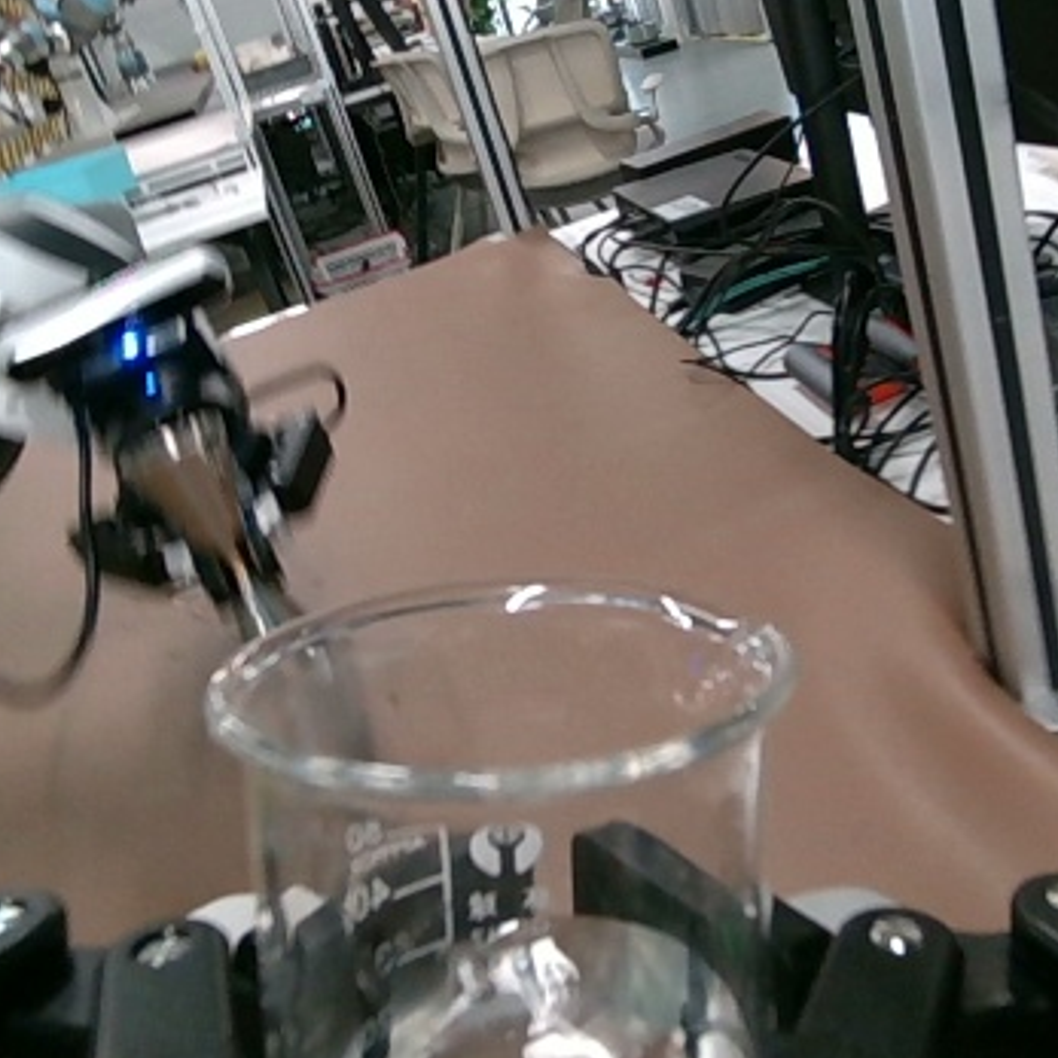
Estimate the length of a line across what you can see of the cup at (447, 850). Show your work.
Real size ≈ 4.4 cm
Endpoints: (254, 850), (757, 850)
Size in pixels = 757 - 254 = 503 px
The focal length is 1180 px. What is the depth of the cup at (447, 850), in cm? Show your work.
Distance = focal length × real size / size in pixels = 1180 × 4.4 / 503 = 10.3 cm
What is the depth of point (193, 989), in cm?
10.4
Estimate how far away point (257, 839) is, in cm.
10.4
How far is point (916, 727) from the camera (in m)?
0.547
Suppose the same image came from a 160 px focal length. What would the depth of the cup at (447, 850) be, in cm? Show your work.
Distance = focal length × real size / size in pixels = 160 × 4.4 / 503 = 1.4 cm
